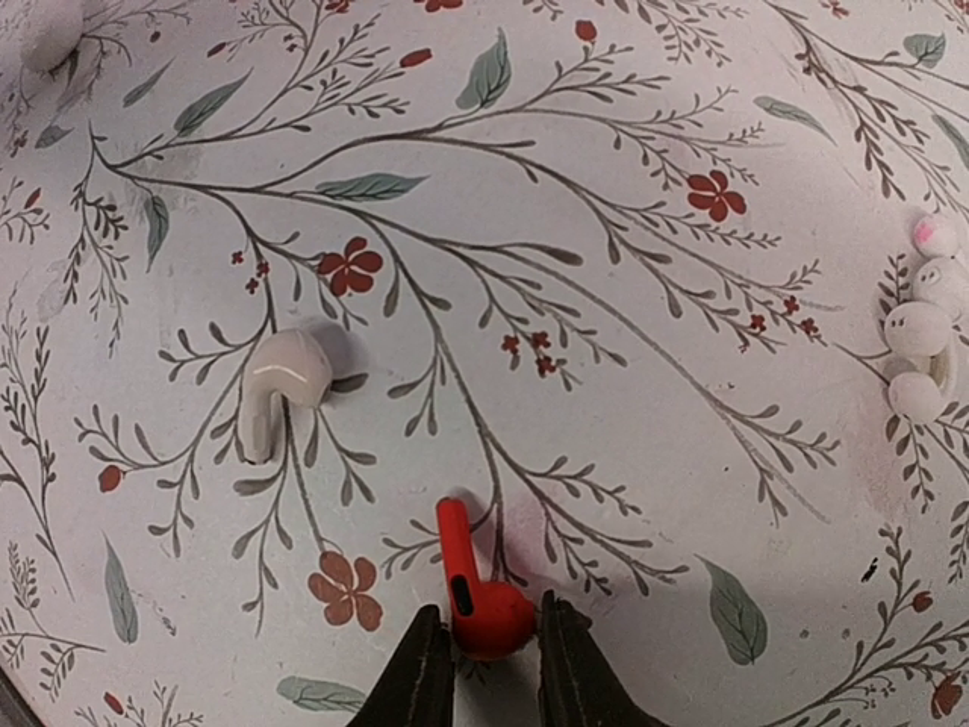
[request] To line the small red earbud at (492, 617) up horizontally with the white earbud at (291, 367) in the image, which way should it not slide, right or left?
[reply] right
[request] To swap the small red earbud at (492, 617) and the white earbud at (291, 367), which way should someone at the camera slide the small red earbud at (492, 617), right or left?
[reply] left
[request] A curtain is raised over the photo from its bottom edge. Which of the small red earbud at (492, 617) or the white earbud at (291, 367) gets covered first?
[reply] the small red earbud
